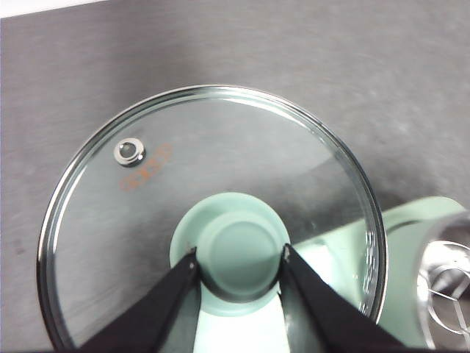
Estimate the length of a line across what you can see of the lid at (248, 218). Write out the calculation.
True size ≈ 14.5 cm
Edges: (45, 218), (380, 218)
Size in the image = 380 − 45 = 335 px
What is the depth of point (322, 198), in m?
0.42
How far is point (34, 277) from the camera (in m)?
0.35
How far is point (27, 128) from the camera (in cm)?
38.5
